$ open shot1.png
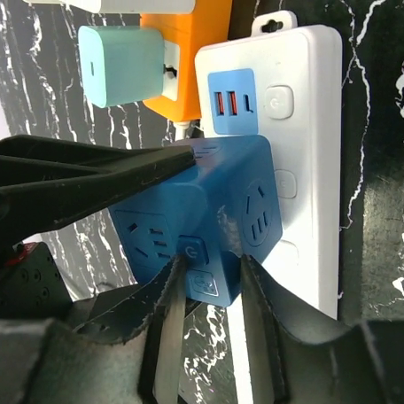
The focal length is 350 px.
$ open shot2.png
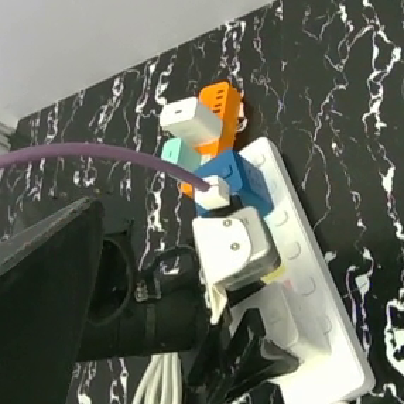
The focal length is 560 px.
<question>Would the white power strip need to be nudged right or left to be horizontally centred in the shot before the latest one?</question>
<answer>left</answer>
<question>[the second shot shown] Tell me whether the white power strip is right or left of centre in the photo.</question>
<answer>right</answer>
